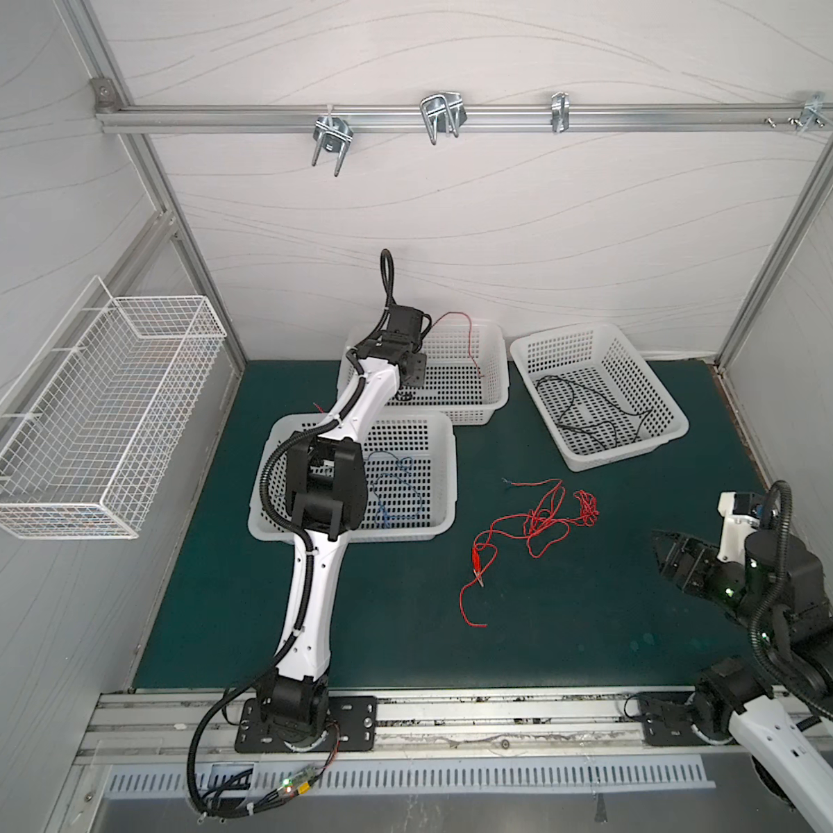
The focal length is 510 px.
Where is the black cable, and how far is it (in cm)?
(588, 409), 114.3 cm
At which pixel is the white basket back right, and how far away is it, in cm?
(560, 369), 122.0 cm
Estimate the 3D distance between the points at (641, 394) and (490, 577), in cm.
51.5
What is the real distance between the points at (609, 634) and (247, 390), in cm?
93.5
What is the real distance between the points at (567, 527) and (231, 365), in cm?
88.4
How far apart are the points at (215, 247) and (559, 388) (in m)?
0.795
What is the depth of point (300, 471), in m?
0.645
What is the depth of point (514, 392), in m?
1.080
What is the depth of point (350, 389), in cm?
72.5
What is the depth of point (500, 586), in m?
0.898
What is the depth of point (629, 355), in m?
1.136
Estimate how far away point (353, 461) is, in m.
0.626
